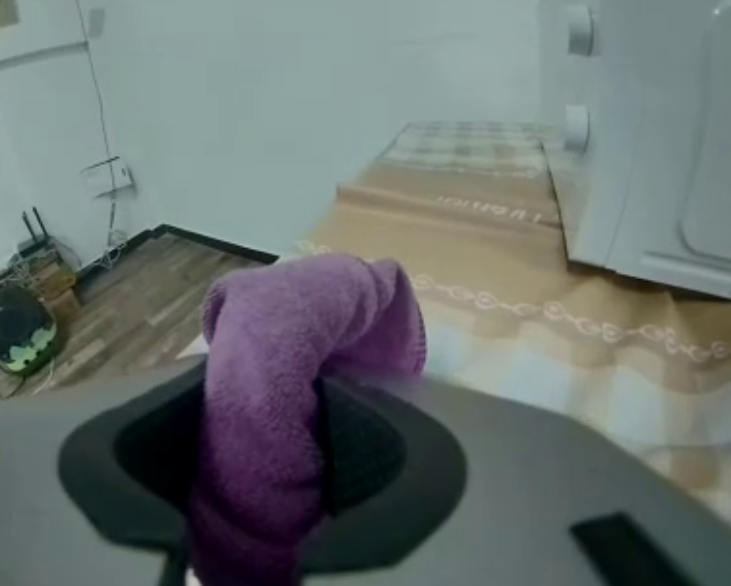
How far away from the viewer does the cloth at pixel (294, 381) sit, in cm?
8.0 centimeters

point (283, 209) or point (416, 269) nearer to camera
point (416, 269)

Distance of point (370, 147) from the lens, in cm?
92.0 centimeters

Of point (482, 227) and point (113, 58), which has the smaller depth?
point (482, 227)

Length of the straight line joining the cloth at pixel (294, 381) and point (41, 66), in cm?
211.6 centimeters

Give the depth of point (41, 66) relative to the camera. [cm]
59.7 centimeters

Let me know the depth of point (362, 37). [cm]
68.0 centimeters

